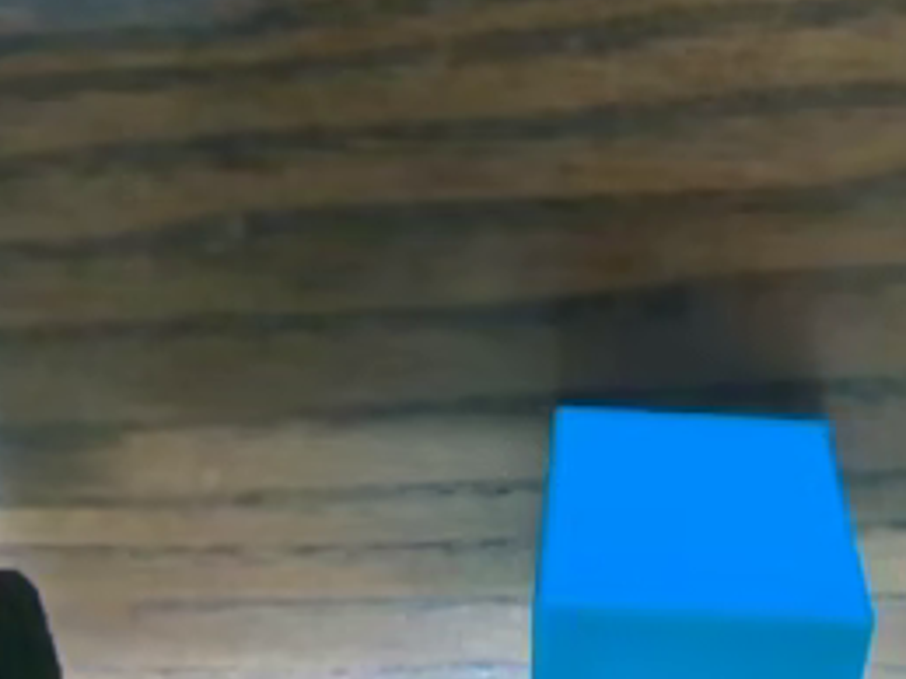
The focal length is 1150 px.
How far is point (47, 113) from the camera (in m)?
0.095
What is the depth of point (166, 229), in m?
0.100
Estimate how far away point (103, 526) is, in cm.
11.6
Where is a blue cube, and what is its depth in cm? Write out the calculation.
Location: (704, 607)
Endpoints: (533, 613), (868, 634)
Apparent size = √((868 − 533)² + (634 − 613)²) = 336 px
Actual size ≈ 2.5 cm
Depth = focal length × actual size / apparent size = 1150 × 2.5 / 336 = 8.6 cm
